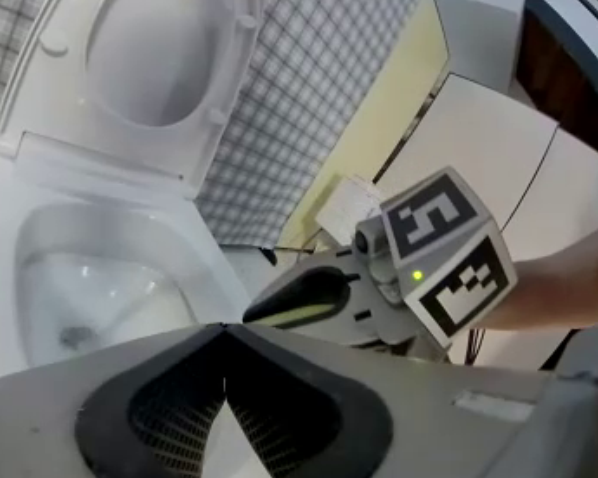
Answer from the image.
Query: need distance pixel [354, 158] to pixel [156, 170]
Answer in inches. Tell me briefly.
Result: Close to 48.9 inches.
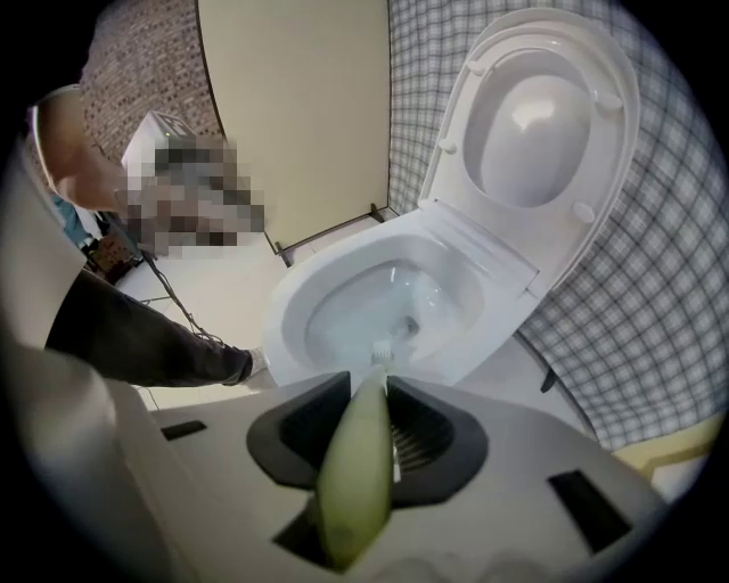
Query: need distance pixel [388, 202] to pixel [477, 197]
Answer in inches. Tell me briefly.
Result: Close to 39.2 inches.
